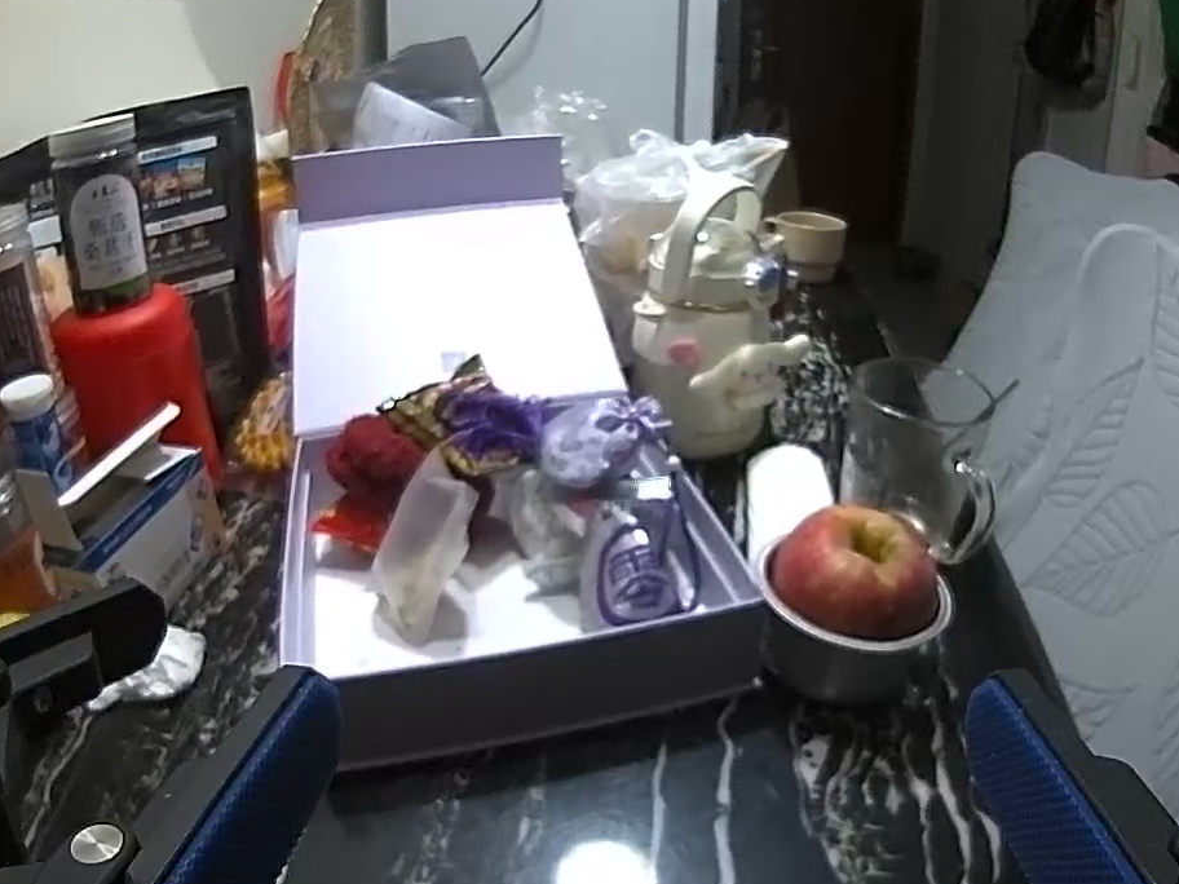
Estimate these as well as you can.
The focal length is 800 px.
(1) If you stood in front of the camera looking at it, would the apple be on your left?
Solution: yes
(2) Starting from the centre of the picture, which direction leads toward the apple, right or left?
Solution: right
